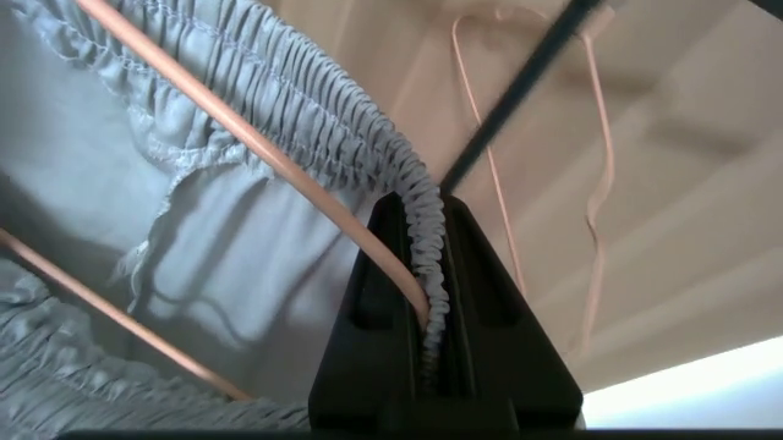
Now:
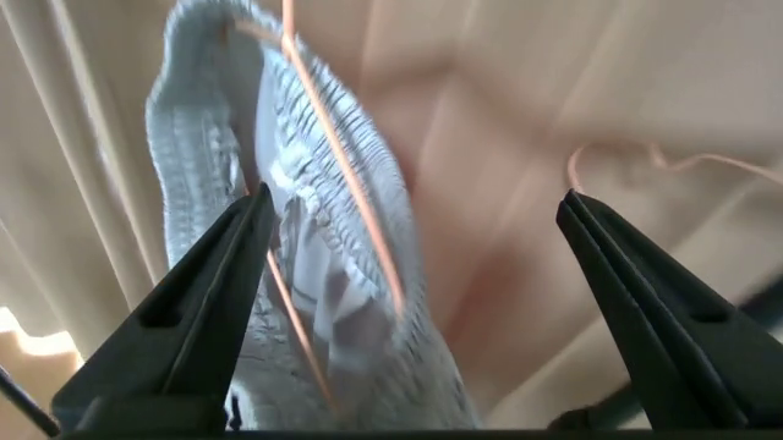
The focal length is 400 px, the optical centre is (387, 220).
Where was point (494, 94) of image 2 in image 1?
out of view
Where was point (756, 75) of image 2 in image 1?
out of view
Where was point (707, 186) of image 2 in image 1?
[530, 50]
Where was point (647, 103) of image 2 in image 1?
out of view
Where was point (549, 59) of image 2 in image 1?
out of view
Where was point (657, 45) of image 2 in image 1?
out of view
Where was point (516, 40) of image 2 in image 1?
out of view
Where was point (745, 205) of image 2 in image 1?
[553, 68]
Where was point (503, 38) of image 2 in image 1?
out of view
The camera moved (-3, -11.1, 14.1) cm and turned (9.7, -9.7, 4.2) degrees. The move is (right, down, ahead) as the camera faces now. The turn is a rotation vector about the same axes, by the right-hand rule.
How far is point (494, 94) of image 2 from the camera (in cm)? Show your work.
In image 1: out of view, so can't triangulate
Depth by eye ≈ 30.9 cm
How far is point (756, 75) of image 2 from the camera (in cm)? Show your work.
In image 1: out of view, so can't triangulate
Depth by eye ≈ 27.0 cm
